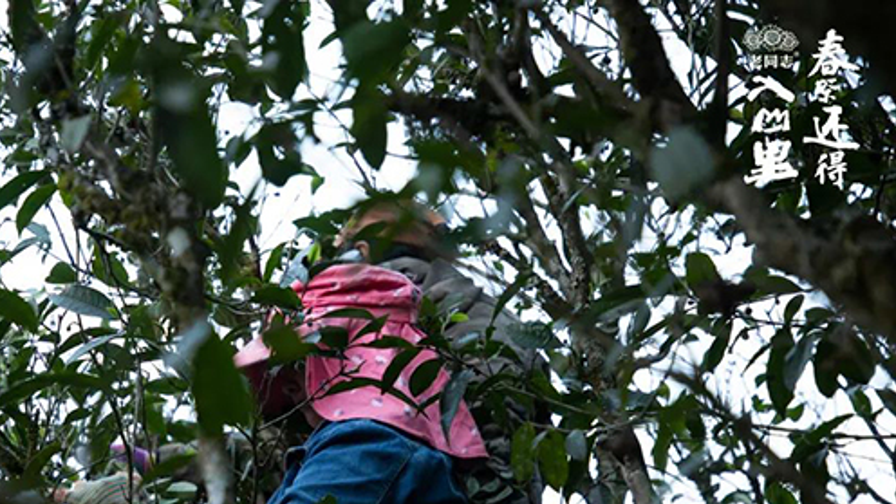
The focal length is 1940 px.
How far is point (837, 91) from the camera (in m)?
2.965
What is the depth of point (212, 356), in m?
1.834
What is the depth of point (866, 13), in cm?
156.0
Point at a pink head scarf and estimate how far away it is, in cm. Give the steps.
Position in the image: (373, 358)
Opposite edges: (300, 282), (466, 457)
Size in the image = sqrt((466 - 300)**2 + (457 - 282)**2) = 241 px
Real size ~ 40.9 cm
Depth = focal length * real size / size in the image = 1940 * 40.9 / 241 = 329.2 cm
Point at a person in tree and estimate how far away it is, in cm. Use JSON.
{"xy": [342, 499], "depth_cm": 308.2}
